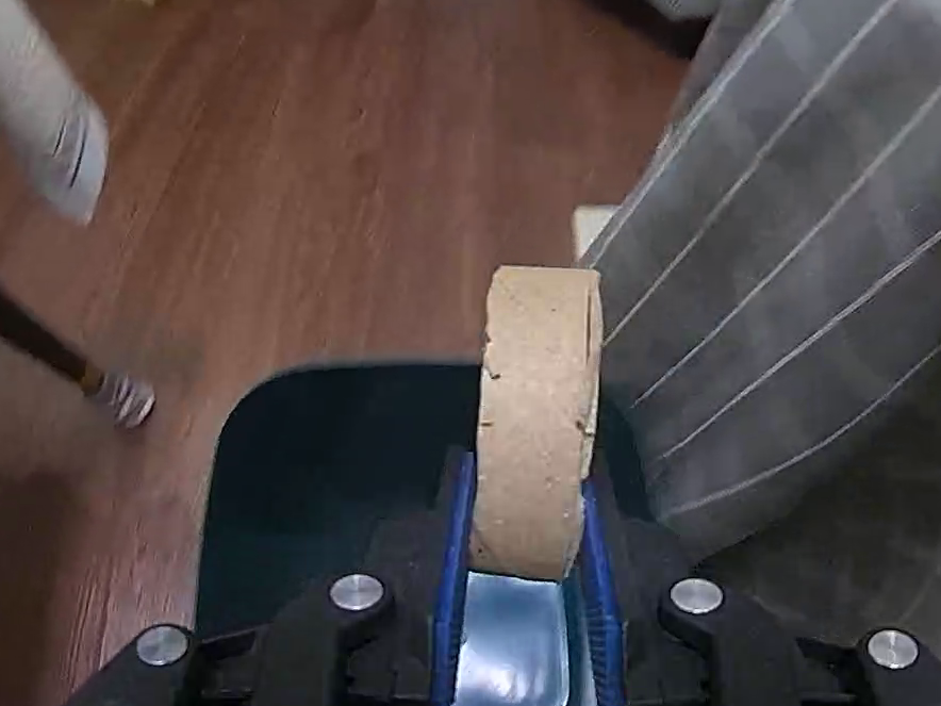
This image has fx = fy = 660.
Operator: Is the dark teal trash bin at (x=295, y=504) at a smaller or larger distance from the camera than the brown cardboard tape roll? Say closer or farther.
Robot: farther
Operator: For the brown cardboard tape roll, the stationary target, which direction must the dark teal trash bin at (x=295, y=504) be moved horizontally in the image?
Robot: right
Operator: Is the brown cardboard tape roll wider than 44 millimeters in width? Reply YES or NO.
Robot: NO
